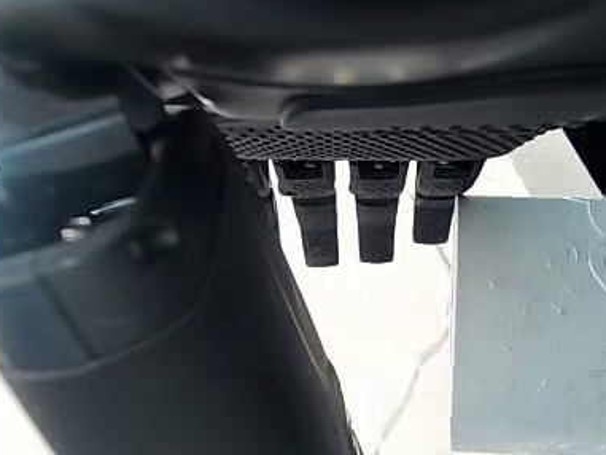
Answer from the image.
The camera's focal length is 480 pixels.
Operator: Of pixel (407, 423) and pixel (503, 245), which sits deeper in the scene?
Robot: Pixel (407, 423)
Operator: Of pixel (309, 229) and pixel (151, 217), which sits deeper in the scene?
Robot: Pixel (309, 229)
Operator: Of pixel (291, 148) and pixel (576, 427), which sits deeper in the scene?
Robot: Pixel (576, 427)
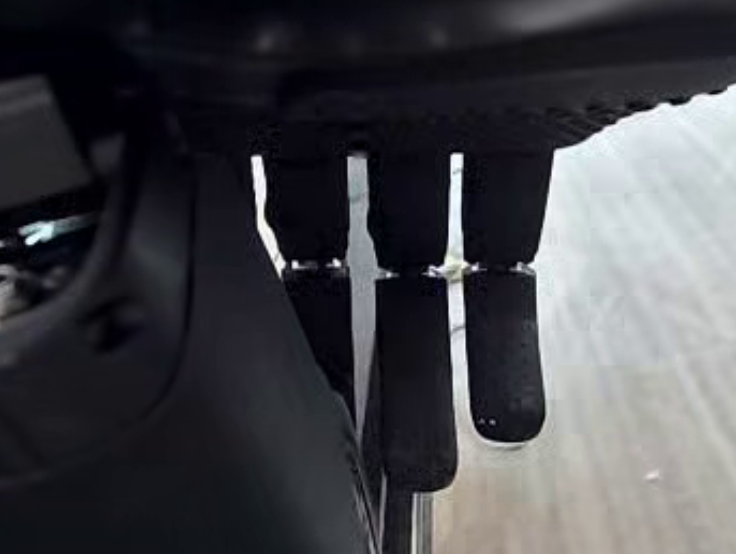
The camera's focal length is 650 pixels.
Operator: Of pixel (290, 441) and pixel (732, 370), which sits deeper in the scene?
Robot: Pixel (732, 370)
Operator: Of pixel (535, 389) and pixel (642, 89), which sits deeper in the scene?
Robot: Pixel (535, 389)
